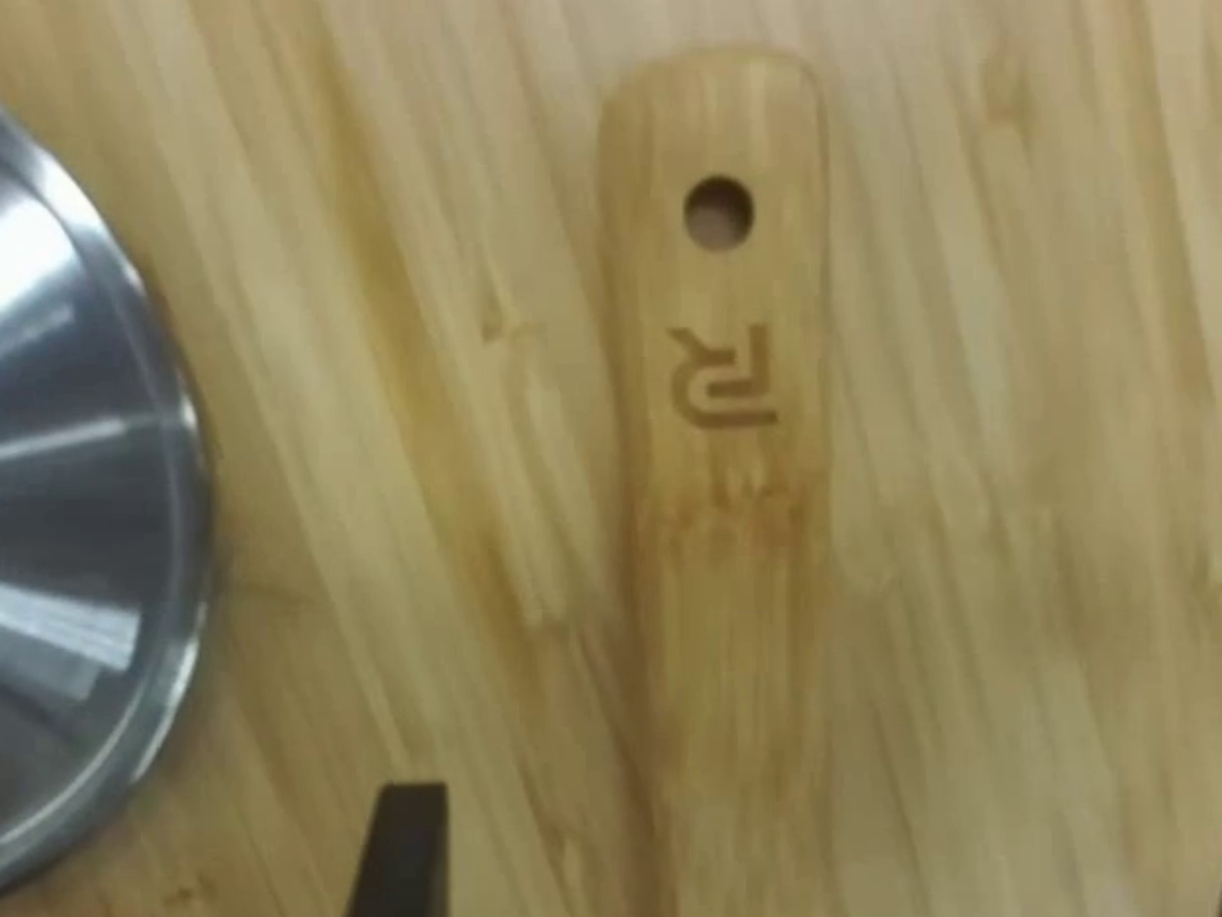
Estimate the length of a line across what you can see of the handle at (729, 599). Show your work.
True size ≈ 2.5 cm
Endpoints: (627, 603), (835, 596)
Size in the image = √((835 - 627)² + (603 - 596)²) = 208 px
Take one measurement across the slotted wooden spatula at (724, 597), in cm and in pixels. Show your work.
True size ≈ 2.5 cm
Endpoints: (625, 599), (835, 595)
Size in the image = √((835 - 625)² + (599 - 595)²) = 210 px
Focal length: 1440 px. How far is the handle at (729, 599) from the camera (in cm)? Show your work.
Depth = focal length × true size / size in the image = 1440 × 2.5 / 208 = 17.3 cm
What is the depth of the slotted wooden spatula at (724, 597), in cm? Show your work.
Depth = focal length × true size / size in the image = 1440 × 2.5 / 210 = 17.1 cm
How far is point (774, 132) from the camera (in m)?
0.158
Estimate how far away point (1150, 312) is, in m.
0.171
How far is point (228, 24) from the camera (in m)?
0.167
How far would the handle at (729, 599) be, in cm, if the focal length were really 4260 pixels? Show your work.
Depth = focal length × true size / size in the image = 4260 × 2.5 / 208 = 51.2 cm
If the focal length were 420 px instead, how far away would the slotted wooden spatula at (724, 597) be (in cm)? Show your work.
Depth = focal length × true size / size in the image = 420 × 2.5 / 210 = 5.0 cm
